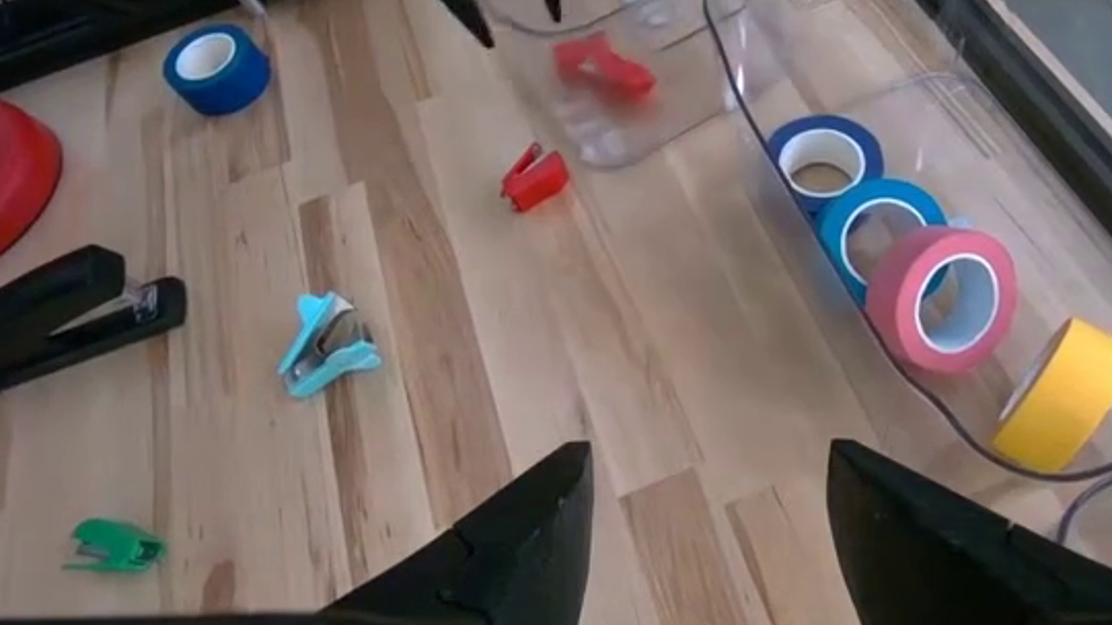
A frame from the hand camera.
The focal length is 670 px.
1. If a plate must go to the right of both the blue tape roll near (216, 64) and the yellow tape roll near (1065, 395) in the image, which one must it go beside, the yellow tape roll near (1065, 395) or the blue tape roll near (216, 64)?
the yellow tape roll
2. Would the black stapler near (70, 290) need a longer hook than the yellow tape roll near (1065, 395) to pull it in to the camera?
yes
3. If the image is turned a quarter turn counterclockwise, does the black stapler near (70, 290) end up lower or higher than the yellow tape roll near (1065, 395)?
lower
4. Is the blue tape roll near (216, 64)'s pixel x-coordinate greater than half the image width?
no
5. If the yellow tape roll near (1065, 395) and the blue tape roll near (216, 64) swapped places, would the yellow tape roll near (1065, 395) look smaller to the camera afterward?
yes
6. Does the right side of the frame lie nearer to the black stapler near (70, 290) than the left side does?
no
